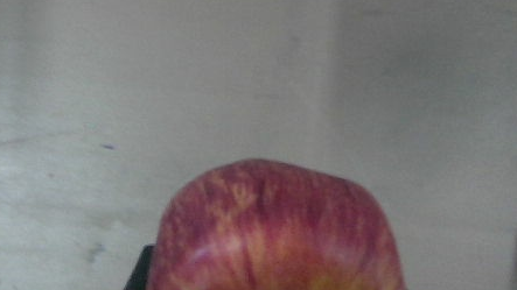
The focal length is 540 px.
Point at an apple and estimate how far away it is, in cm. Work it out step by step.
Position in the image: (277, 262)
Opposite edges: (152, 257), (398, 257)
Apparent size = 398 - 152 = 246 px
Real size ≈ 5.3 cm
Distance from the camera = focal length × real size / apparent size = 540 × 5.3 / 246 = 11.6 cm
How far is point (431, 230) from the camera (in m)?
0.30
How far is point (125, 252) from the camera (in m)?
0.30
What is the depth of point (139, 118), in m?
0.30
